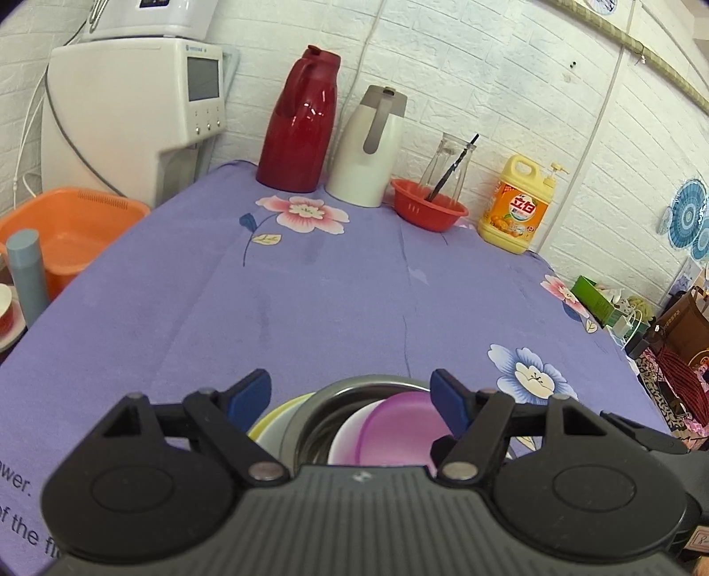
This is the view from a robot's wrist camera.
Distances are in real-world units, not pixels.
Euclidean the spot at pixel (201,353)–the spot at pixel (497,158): 82 centimeters
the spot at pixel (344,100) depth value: 68 centimeters
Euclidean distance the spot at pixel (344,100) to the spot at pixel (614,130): 80 centimeters
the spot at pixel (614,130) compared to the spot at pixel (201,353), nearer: The spot at pixel (201,353)
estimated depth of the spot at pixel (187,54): 42 centimeters
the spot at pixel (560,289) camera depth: 68 centimeters
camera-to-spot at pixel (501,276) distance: 61 centimeters
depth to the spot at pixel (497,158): 77 centimeters
